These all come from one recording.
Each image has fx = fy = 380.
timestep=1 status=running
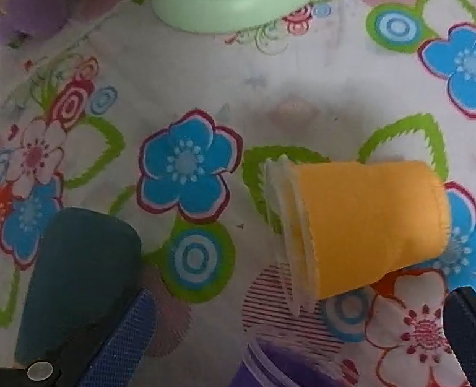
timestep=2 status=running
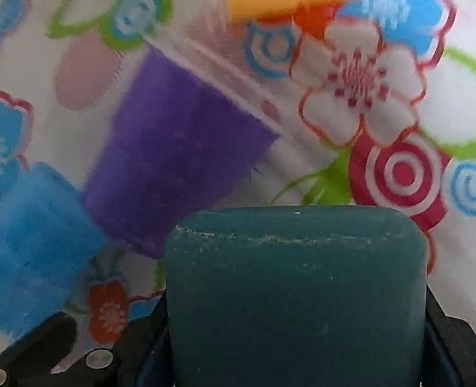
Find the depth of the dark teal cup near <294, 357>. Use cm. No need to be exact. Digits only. 7
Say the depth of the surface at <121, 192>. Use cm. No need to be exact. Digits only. 14
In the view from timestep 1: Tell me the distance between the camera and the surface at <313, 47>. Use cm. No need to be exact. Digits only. 27
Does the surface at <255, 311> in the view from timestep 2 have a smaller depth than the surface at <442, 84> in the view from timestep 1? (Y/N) Y.
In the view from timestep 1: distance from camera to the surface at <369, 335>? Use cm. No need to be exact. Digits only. 19
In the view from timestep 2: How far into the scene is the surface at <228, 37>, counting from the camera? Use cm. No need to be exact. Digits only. 20
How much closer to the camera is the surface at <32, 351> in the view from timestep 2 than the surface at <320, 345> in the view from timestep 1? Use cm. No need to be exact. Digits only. 9
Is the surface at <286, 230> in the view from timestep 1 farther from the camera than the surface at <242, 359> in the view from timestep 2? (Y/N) Y.
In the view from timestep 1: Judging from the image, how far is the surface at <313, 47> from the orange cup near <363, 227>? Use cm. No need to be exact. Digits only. 17
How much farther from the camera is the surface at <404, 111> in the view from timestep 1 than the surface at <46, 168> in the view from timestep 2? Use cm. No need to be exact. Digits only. 7
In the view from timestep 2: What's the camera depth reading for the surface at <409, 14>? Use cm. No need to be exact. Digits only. 18
